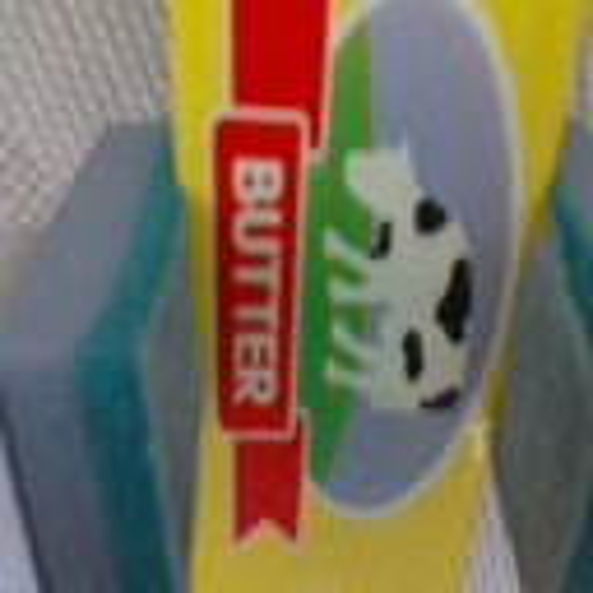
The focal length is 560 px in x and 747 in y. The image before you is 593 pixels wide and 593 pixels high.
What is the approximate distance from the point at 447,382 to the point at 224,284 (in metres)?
0.028

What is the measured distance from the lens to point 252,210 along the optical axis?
0.197 feet

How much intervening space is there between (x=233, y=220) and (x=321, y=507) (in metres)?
0.031

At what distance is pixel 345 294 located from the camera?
0.063 metres

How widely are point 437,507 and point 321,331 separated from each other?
0.98 inches

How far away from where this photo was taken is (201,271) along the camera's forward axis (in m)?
0.063

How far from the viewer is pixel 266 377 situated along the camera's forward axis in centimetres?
6.7

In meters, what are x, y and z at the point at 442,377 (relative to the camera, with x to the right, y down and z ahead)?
(0.017, 0.007, 0.067)

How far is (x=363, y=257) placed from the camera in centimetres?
6.1

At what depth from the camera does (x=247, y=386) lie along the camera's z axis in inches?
2.65

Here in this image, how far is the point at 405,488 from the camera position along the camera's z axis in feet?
0.237

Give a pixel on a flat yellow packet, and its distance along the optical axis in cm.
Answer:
(349, 280), 6.2 cm

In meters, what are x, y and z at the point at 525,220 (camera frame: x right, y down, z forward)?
(0.024, -0.007, 0.060)

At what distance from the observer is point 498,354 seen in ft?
0.218
